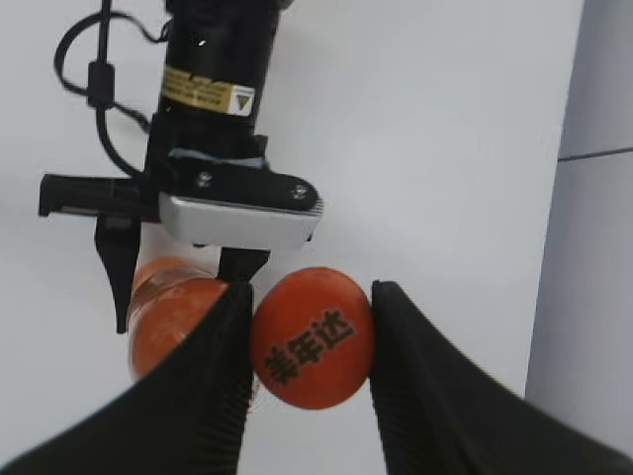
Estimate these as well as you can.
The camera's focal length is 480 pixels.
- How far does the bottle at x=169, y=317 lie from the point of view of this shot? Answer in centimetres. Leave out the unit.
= 20.0
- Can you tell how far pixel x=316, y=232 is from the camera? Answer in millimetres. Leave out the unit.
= 429
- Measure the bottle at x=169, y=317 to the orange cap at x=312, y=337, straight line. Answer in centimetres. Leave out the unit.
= 11.2
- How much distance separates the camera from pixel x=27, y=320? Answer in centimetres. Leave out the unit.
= 34.9
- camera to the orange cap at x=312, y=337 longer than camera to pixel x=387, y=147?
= no
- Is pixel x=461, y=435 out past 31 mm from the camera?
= yes
